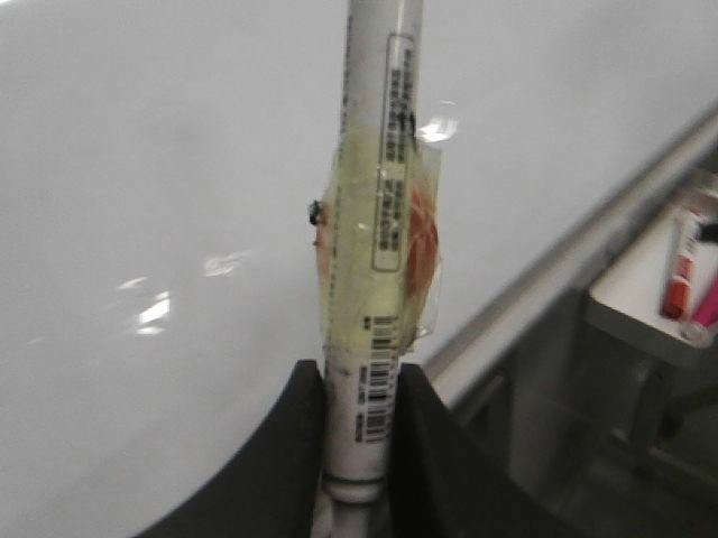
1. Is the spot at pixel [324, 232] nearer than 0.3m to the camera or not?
Yes
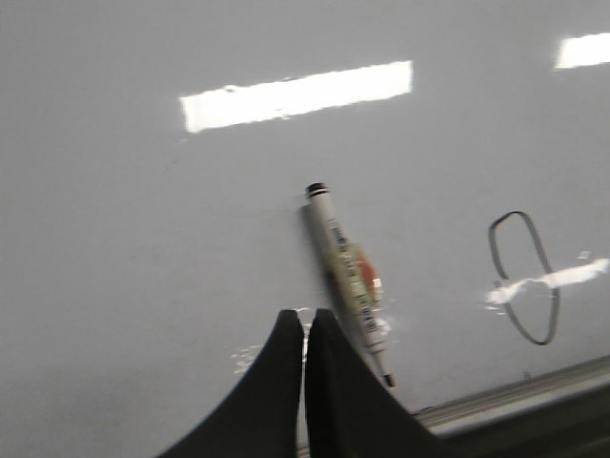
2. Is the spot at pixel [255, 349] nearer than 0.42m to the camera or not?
Yes
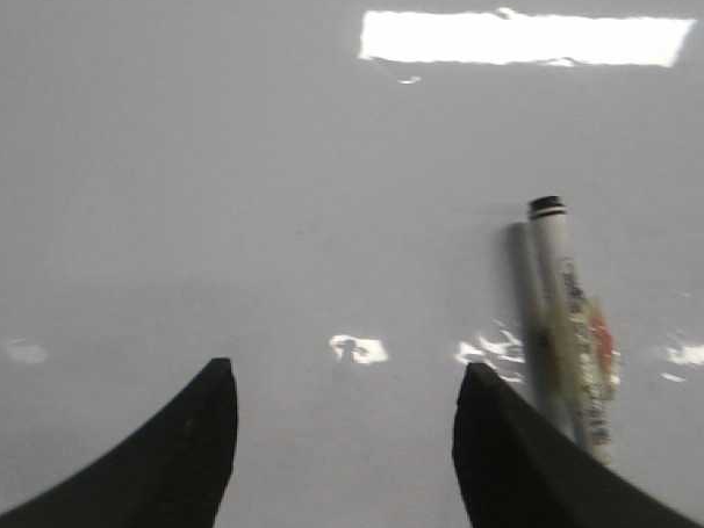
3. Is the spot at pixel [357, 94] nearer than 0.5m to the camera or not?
Yes
